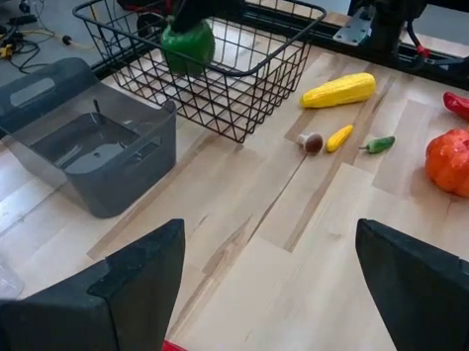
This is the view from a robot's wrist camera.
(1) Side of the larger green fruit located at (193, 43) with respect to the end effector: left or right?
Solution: The answer is left.
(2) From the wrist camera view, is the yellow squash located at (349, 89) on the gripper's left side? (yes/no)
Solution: No
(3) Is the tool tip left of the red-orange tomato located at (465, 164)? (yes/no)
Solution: Yes
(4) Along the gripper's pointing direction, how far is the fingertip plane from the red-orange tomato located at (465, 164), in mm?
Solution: 240 millimeters in the pointing direction.
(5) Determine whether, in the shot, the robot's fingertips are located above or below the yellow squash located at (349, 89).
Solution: In the shot, the robot's fingertips are below the yellow squash located at (349, 89).
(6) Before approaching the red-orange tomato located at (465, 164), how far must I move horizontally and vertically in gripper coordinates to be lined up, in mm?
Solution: It's 236 millimeters right and 53 millimeters down in the gripper's frame.
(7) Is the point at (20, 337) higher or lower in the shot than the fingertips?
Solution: In the shot, the point at (20, 337) appears lower than the fingertips.
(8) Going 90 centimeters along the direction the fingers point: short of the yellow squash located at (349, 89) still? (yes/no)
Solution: No
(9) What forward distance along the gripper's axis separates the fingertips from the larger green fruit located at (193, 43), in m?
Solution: That'd be 0.387 meters.
